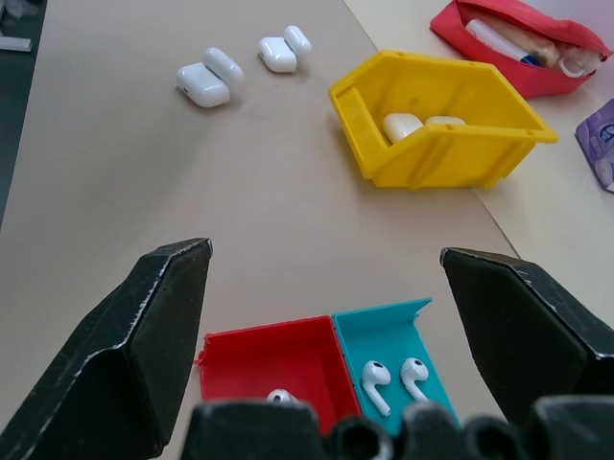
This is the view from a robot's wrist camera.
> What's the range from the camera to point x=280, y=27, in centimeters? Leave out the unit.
46.9
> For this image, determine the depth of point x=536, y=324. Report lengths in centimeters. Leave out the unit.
6.6
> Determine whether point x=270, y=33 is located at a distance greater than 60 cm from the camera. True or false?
False.
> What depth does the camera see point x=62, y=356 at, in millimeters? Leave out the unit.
56
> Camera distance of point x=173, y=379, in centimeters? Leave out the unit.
7.0
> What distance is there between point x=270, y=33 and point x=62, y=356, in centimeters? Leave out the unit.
47.2
